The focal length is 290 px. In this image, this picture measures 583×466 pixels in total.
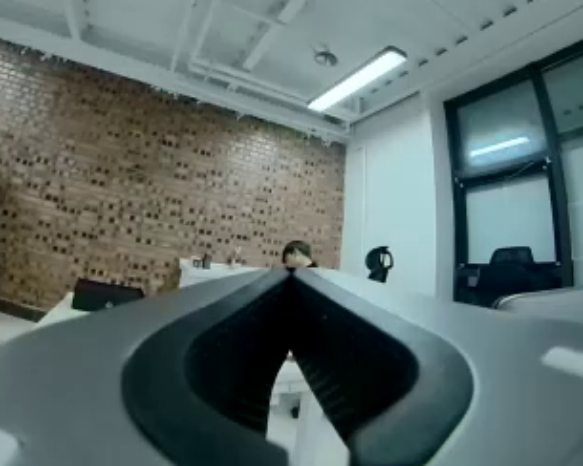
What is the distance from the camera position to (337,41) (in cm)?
210.4

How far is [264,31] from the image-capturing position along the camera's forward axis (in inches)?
76.79

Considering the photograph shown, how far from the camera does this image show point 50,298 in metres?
2.145

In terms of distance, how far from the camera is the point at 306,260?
7.041 feet

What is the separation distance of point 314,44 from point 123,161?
208.4cm

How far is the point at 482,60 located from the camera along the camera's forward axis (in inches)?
71.24

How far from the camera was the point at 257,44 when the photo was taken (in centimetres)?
204.9

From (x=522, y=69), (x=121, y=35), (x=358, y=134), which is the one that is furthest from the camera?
(x=358, y=134)

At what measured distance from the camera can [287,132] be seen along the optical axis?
319.3 cm

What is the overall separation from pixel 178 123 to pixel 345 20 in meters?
1.867

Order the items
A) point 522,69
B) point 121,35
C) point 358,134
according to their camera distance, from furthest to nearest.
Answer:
point 358,134 > point 121,35 > point 522,69

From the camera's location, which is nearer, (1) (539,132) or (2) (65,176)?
(1) (539,132)

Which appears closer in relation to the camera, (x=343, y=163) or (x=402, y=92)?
(x=402, y=92)

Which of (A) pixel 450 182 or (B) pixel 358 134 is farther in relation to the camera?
(B) pixel 358 134

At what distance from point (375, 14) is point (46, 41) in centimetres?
314.0

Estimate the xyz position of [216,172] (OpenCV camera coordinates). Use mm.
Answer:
(-753, -582, 2808)

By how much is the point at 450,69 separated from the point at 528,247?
5.257 ft

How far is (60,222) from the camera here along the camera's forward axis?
7.053 ft

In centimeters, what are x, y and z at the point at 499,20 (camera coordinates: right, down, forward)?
(172.6, -154.3, 157.2)

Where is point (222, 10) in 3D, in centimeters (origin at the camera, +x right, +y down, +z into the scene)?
(-57.8, -178.0, 182.7)

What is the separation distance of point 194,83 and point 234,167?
98.9cm

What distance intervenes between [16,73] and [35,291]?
2016 millimetres

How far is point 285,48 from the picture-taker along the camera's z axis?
7.430ft
